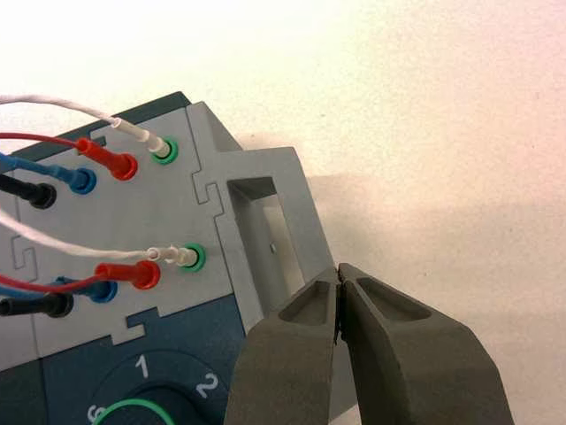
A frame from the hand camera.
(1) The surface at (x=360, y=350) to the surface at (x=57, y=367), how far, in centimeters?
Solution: Straight-line distance, the surface at (x=360, y=350) to the surface at (x=57, y=367): 15.3 centimeters.
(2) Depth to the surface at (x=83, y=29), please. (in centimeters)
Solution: Seen from the camera, the surface at (x=83, y=29) lies at a depth of 33.8 centimeters.
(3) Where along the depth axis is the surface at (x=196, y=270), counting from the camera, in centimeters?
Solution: The camera is separated from the surface at (x=196, y=270) by 17.9 centimeters.
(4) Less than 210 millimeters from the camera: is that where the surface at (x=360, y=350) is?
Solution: Yep
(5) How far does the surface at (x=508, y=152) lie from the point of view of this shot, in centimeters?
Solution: In this image, the depth of the surface at (x=508, y=152) is roughly 24.4 centimeters.
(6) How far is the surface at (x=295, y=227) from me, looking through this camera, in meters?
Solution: In camera coordinates, the surface at (x=295, y=227) has a depth of 0.175 meters.
